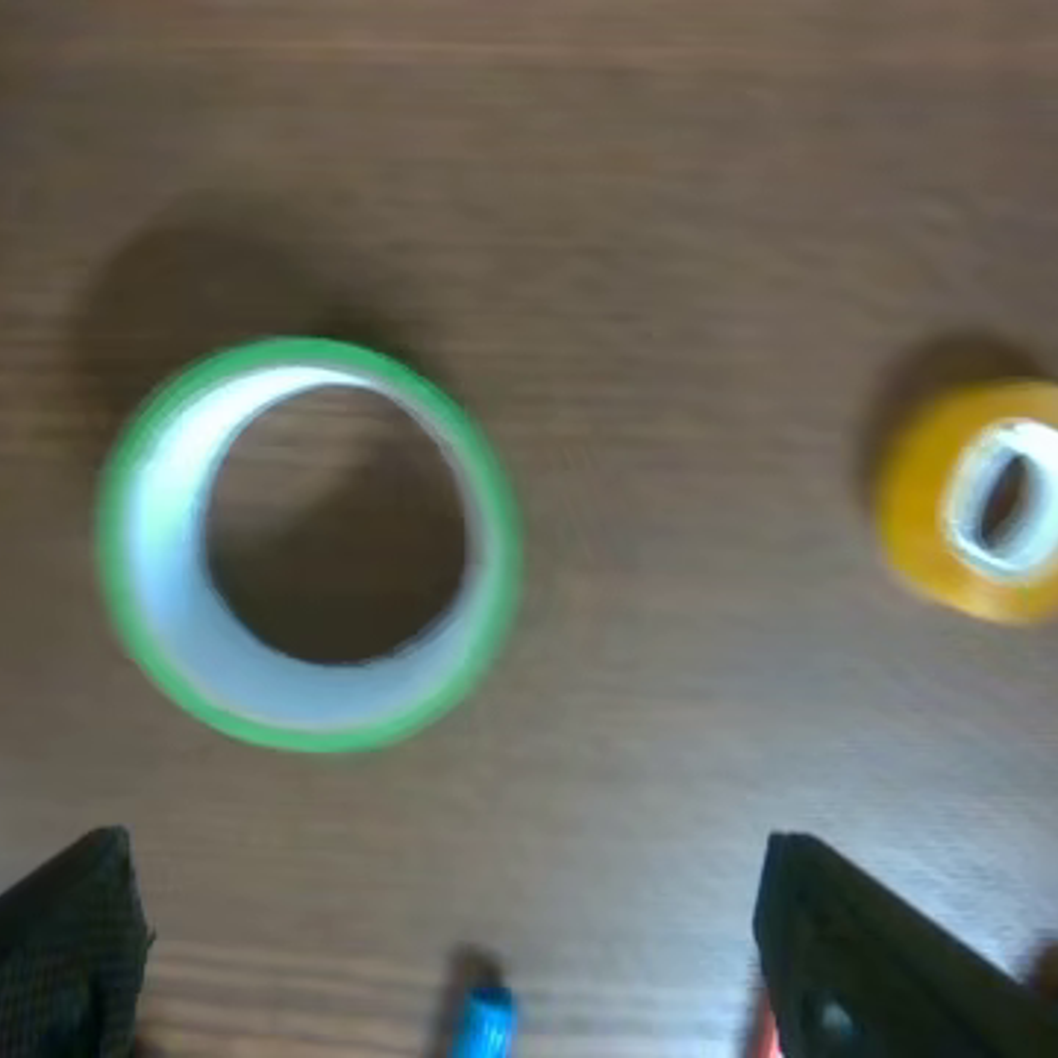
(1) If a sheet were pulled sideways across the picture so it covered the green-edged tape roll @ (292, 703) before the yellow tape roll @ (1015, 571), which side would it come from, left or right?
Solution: left
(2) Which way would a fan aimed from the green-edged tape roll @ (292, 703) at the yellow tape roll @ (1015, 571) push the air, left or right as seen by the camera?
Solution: right
